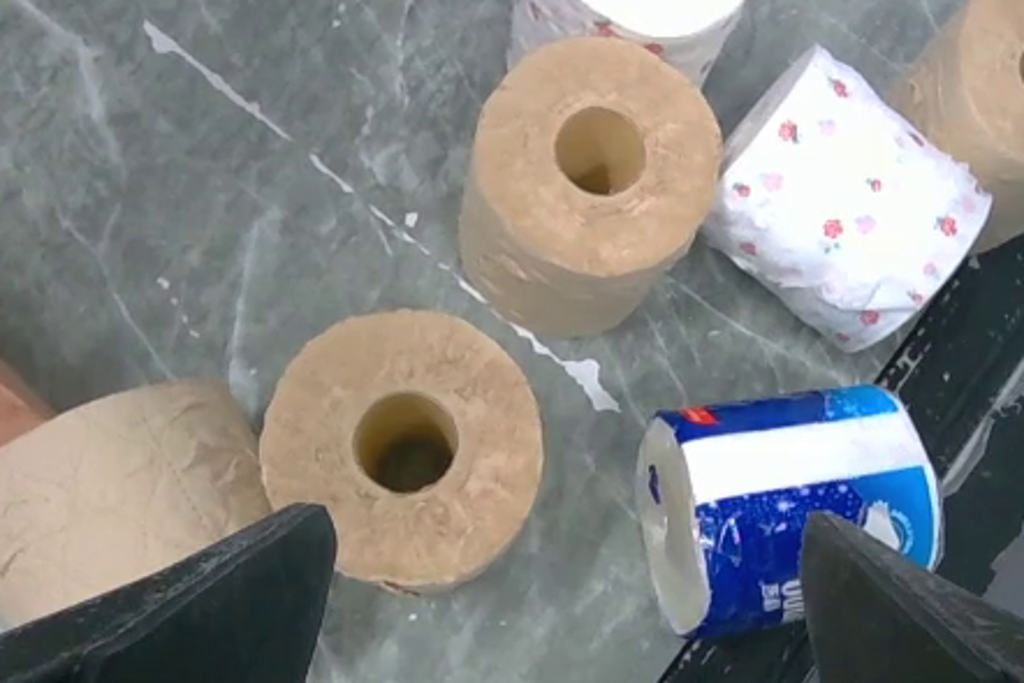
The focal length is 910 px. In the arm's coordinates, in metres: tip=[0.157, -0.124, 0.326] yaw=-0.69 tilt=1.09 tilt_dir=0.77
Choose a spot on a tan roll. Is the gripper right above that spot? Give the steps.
Tan roll: at (404, 450)
Spot straight below the gripper: (487, 587)
Error right in the picture ≈ -0.043 m
Error up in the picture ≈ 0.058 m
Picture right, in the arm's axes = (cos(yaw), sin(yaw)) = (cos(-0.69), sin(-0.69)) = (0.771, -0.637)
Picture up, in the arm's axes = (-sin(yaw), cos(yaw)) = (0.637, 0.771)
Move = error right · picture right + error up · picture up = -0.043 · (0.771, -0.637) + 0.058 · (0.637, 0.771) = (0.004, 0.072) m
Target = tip + move = (0.157, -0.124) + (0.004, 0.072) = (0.161, -0.052) m
Distance to move = √(0.004² + 0.072²) = 0.072 m
Lined up (within 0.02 m)? 0.072 ≥ 0.02, so no
